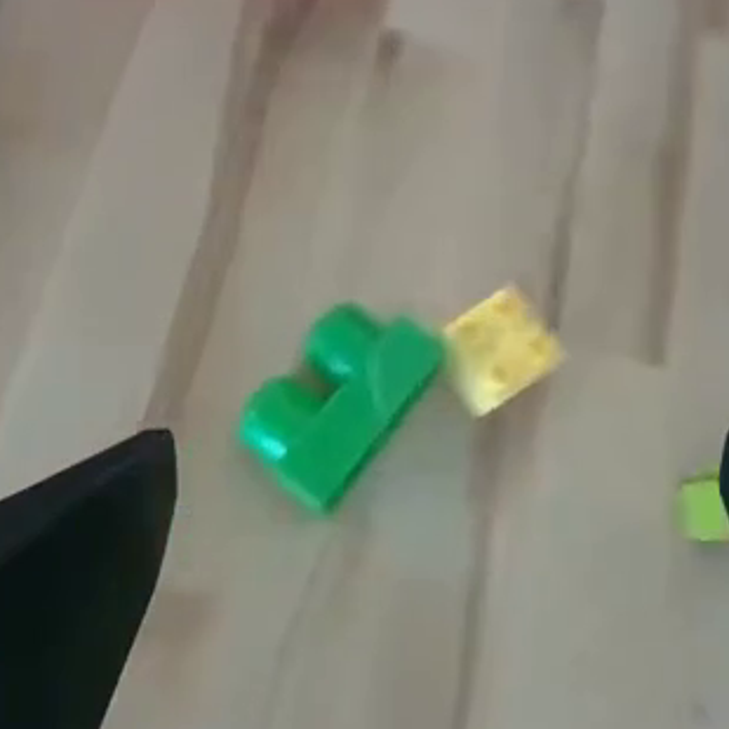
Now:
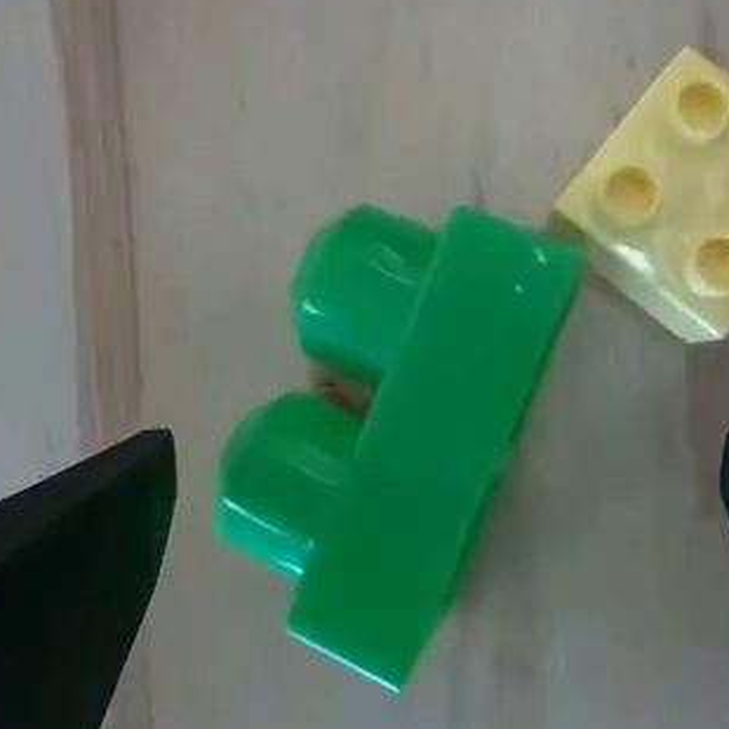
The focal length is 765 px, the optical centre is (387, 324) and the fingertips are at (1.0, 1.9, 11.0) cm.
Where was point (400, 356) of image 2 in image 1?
[353, 377]
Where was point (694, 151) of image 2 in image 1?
[499, 326]
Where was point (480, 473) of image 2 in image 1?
[367, 440]
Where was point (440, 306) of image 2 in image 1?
[377, 360]
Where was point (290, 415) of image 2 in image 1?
[291, 387]
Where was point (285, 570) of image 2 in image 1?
[274, 453]
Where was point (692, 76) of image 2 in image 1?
[508, 295]
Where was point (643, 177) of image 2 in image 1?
[475, 329]
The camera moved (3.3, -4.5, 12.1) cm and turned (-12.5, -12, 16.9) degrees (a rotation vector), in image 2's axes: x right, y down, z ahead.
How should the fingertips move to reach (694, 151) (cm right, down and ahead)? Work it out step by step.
Match in image 1: (499, 326)
Lens distortion: small
Corrected for the turn = (499, 326) rotated by (12.5, 12, -16.9) degrees = (644, 93)
Disparity in y = 93 - 151 = -58 px
Pixels from centre = 93 - 324 = -231 px
Depth = (focal length * move down - pixels from centre * move ahead) / disparity = (765 * (-4.5) - (-231) * 12.1) / (-58) = (-3442.5 - (-2795.1)) / (-58) = -647.4 / (-58) = 11.2 cm
Right of the camera = (x - centre x) * depth / focal length = (694 - 387) * 11.2 / 765 = 4.5 cm
Down from the camera = (y - centre y) * depth / focal length = (151 - 324) * 11.2 / 765 = -2.5 cm
Offset = (right, down, depth) - fingertips = (4.5, -2.5, 11.2) - (1.0, 1.9, 11.0) = (3.5, -4.4, 0.2) cm
If I closed now, would that point be between the fingertips? no
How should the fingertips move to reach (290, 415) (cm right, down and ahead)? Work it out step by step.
Match in image 1: (291, 387)
Lens distortion: small
Corrected for the turn = (291, 387) rotated by (12.5, 12, -16.9) degrees = (448, 223)
Disparity in y = 223 - 415 = -192 px
Pixels from centre = 223 - 324 = -101 px
Depth = (focal length * move down - pixels from centre * move ahead) / disparity = (765 * (-4.5) - (-101) * 12.1) / (-192) = (-3442.5 - (-1222.1)) / (-192) = -2220.4 / (-192) = 11.6 cm
Right of the camera = (x - centre x) * depth / focal length = (290 - 387) * 11.6 / 765 = -1.5 cm
Down from the camera = (y - centre y) * depth / focal length = (415 - 324) * 11.6 / 765 = 1.4 cm
Offset = (right, down, depth) - fingertips = (-1.5, 1.4, 11.6) - (1.0, 1.9, 11.0) = (-2.5, -0.5, 0.6) cm
If I closed now, would that point be between the fingertips? maybe
